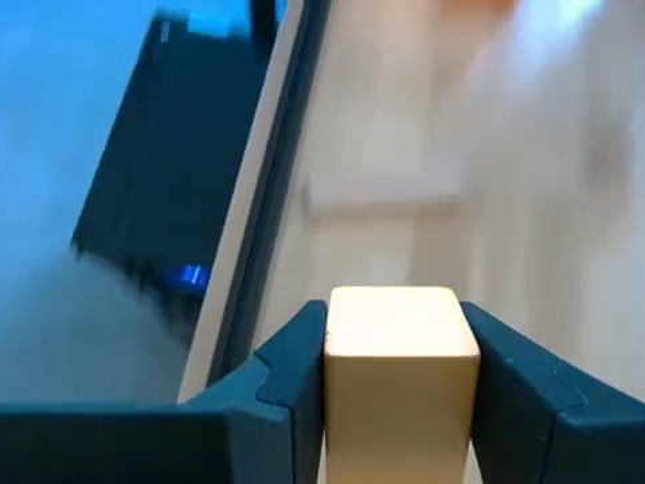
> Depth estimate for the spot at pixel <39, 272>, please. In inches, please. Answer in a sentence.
The spot at pixel <39, 272> sits 45.3 inches from the camera.
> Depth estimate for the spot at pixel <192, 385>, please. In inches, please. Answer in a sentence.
The spot at pixel <192, 385> sits 11.0 inches from the camera.
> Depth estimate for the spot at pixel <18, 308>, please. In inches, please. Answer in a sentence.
The spot at pixel <18, 308> sits 44.1 inches from the camera.
